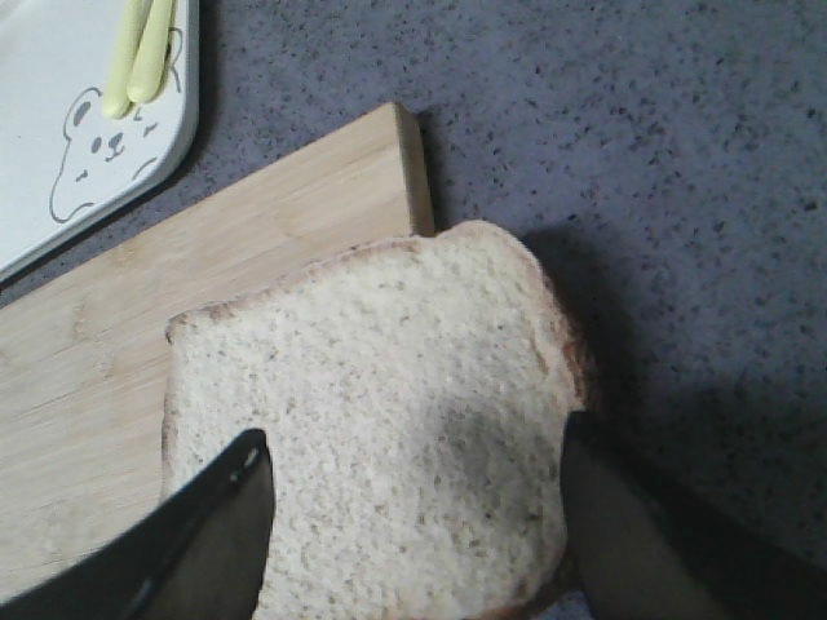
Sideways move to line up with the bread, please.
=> 0.003 m to the left
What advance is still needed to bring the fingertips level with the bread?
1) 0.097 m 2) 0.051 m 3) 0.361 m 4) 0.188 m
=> 2)
